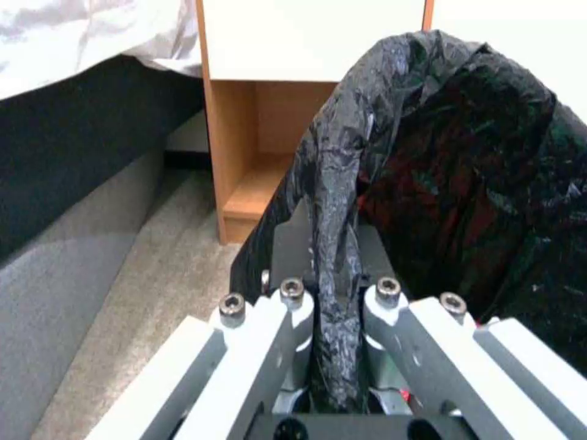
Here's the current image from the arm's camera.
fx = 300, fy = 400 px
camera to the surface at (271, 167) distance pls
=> 84.1 centimetres.
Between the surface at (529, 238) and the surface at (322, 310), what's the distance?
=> 19.6 centimetres.
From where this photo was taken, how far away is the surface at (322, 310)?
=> 9.2 centimetres.
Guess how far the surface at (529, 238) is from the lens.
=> 20.8 centimetres.
